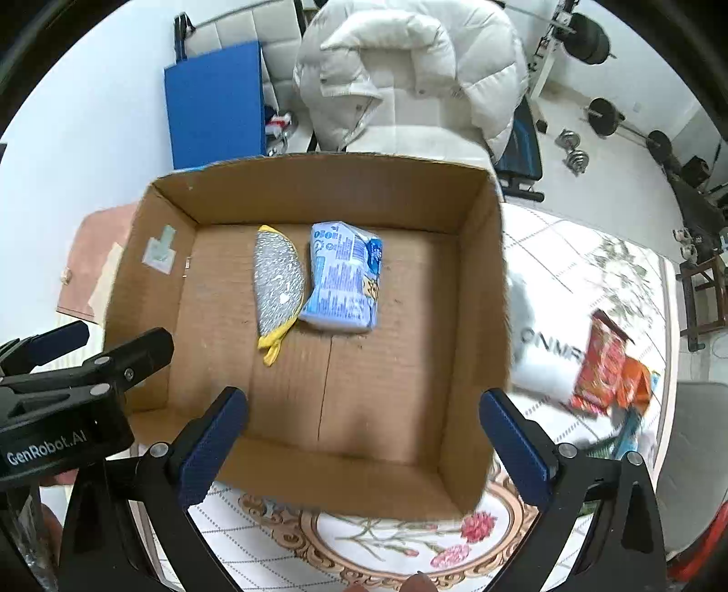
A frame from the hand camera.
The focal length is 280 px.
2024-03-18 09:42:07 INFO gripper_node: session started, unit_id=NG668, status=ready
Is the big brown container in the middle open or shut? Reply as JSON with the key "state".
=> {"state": "open"}
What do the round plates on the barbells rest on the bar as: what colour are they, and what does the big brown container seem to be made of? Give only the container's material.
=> Cardboard
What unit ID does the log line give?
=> NG668
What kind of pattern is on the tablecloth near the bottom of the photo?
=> Pink flowers in an ornate brown frame
Is the open cardboard box at column 318, row 482 more in the foreground than the spot at column 336, row 318? Reply YES or NO.
=> YES
